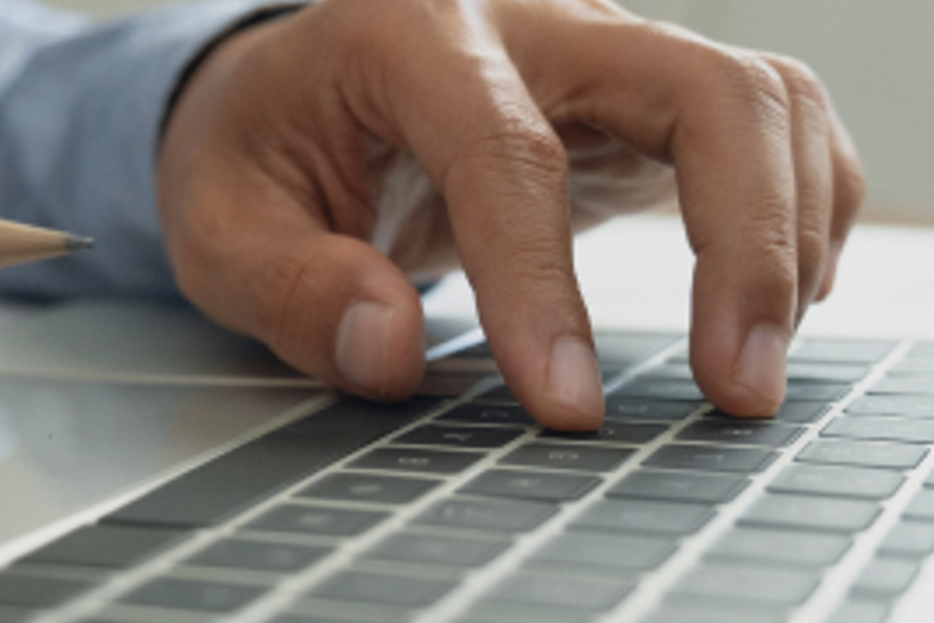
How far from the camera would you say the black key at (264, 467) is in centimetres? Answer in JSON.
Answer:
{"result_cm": 39.1}
